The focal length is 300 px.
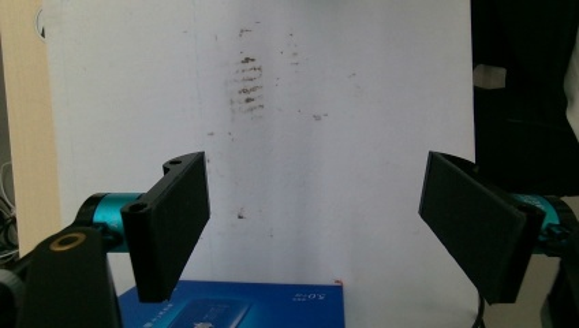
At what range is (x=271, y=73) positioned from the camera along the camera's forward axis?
0.338 meters

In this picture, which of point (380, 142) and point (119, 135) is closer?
point (380, 142)

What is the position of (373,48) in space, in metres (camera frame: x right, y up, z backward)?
(0.090, 0.125, -0.319)

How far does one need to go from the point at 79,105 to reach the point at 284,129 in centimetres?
27.1

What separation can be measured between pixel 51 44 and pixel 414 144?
1.531 feet

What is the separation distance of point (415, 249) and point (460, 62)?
20.5 centimetres

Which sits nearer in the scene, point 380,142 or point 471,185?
point 471,185

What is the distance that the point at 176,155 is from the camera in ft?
1.190

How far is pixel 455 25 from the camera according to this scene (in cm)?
30.5

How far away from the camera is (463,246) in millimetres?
84

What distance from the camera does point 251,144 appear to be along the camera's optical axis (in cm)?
34.6

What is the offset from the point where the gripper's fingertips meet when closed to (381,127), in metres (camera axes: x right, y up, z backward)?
(0.091, 0.047, -0.210)

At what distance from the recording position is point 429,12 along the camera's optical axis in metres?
0.308

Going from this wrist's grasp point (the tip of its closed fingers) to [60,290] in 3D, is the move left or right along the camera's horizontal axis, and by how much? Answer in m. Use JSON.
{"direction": "left", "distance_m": 0.050}

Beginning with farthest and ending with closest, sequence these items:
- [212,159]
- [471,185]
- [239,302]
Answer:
[212,159] → [239,302] → [471,185]

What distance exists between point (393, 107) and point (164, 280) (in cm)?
29.9

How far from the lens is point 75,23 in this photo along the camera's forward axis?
14.68 inches

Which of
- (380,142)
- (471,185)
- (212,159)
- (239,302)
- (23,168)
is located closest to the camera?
(471,185)

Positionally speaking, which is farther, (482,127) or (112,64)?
(482,127)

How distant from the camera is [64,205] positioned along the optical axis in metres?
0.394

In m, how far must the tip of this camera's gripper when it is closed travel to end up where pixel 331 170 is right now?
0.224

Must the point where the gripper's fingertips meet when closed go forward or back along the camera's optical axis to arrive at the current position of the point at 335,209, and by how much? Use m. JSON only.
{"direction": "forward", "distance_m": 0.222}

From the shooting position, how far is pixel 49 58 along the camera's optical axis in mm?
382

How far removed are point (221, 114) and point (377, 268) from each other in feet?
0.827

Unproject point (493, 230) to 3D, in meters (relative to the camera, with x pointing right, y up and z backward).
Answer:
(0.050, -0.016, -0.073)

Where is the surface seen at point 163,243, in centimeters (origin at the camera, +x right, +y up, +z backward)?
(-3.2, -2.0, -7.4)

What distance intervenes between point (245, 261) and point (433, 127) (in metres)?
0.262
